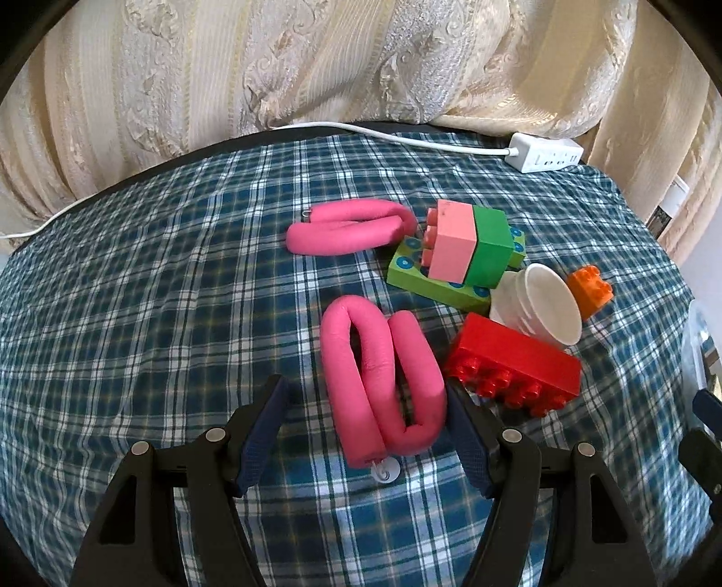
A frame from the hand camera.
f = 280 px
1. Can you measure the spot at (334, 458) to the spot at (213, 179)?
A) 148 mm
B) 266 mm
B
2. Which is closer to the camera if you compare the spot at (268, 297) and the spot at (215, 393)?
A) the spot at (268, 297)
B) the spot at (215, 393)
B
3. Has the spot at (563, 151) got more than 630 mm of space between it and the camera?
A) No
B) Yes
A
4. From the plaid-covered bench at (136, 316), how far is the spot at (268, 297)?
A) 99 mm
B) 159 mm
A
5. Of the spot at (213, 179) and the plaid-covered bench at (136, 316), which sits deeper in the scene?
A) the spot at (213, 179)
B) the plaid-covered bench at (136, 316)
A
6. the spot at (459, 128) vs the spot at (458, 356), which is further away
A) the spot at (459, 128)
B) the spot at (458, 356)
A
